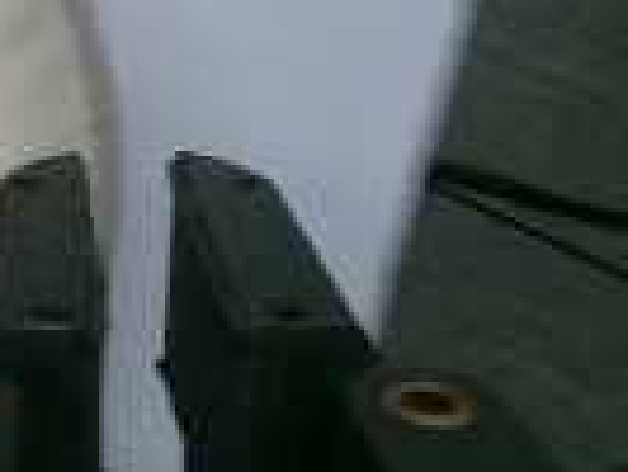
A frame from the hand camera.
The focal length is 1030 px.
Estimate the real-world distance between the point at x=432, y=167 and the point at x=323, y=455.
Approximately 0.907 m.
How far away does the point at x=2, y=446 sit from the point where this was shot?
Approximately 0.063 m.
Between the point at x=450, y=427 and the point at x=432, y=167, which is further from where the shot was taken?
The point at x=432, y=167.
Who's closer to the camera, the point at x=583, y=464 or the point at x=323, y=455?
The point at x=323, y=455.
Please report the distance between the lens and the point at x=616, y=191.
Approximately 1.044 m.
